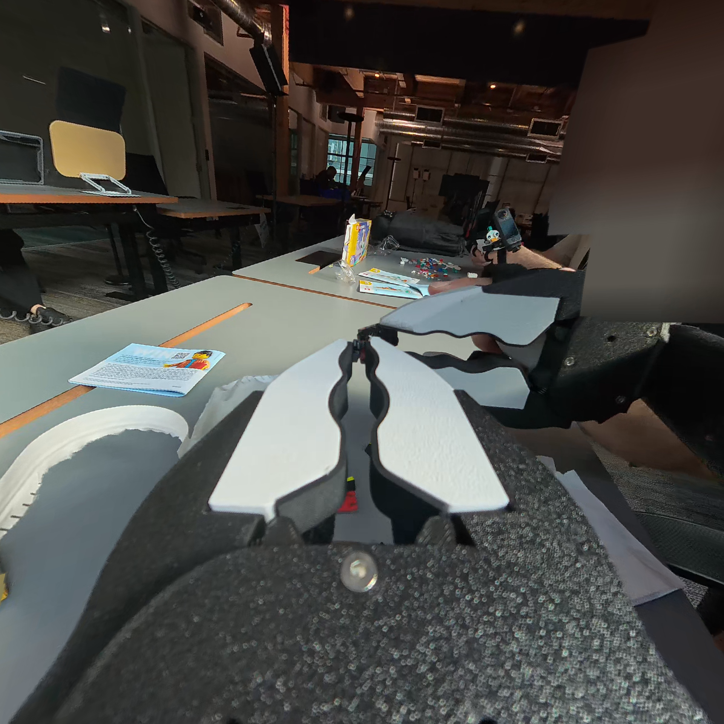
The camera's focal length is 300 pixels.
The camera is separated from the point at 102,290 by 2.42 m.
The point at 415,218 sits 1.51 m from the camera.
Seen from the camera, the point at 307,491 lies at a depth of 0.07 m.
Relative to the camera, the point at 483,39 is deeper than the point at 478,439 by 3.62 m.
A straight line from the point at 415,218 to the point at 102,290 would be 2.51 m long.
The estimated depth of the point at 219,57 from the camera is 4.66 m.
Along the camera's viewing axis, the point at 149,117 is 3.91 m out.
